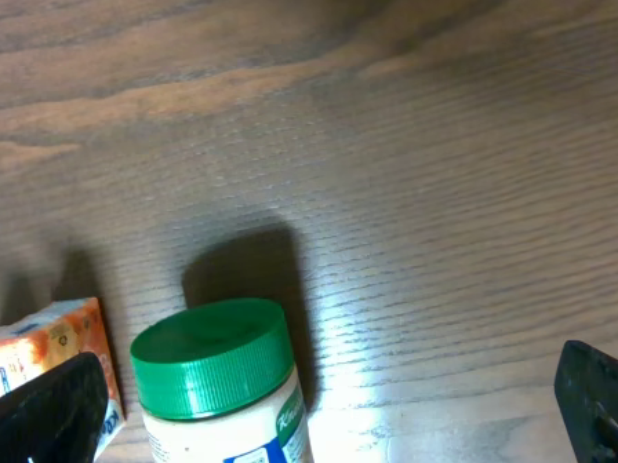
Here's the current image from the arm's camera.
The spot at pixel x=73, y=91 further away than the spot at pixel x=188, y=427? Return a boolean.
True

Find the distance between the spot at pixel x=155, y=130 and the camera. Reply in plain English.
Maybe 21.2 centimeters.

What's the z-distance of the spot at pixel x=220, y=15 from the camera? Reply in plain English.
The spot at pixel x=220, y=15 sits about 19.9 centimeters away.

Give the 3D distance separating the spot at pixel x=197, y=183 and the spot at pixel x=188, y=427. Reply in plain English.
Estimated: 10.7 centimeters.

Give me the direct distance from the spot at pixel x=220, y=15 to the spot at pixel x=106, y=342. Reply in plain English.
approx 17.2 centimeters

the depth at the spot at pixel x=197, y=183? Reply in plain English.
Maybe 21.5 centimeters.

How much distance separates the camera from the spot at pixel x=53, y=166? Reply in plain English.
22.1 centimeters or so.

Distance of the spot at pixel x=106, y=342 from the lens? Reply in plain English.
The depth is 23.6 centimeters.

